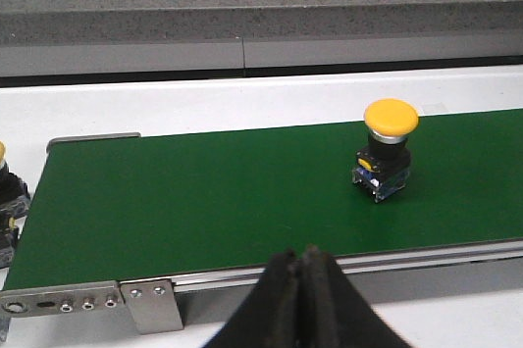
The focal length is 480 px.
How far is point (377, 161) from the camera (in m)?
0.35
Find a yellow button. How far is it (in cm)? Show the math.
Location: (390, 117)
Edge pixels: (364, 117), (418, 117)
Size in the image = 418 − 364 = 54 px
True size ≈ 3.7 cm
Depth = focal length × true size ÷ size in the image = 480 × 3.7 ÷ 54 = 32.9 cm
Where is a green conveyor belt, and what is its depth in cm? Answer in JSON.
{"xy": [147, 206], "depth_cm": 37.0}
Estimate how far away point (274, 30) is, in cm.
56.7
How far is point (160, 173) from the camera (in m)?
0.40
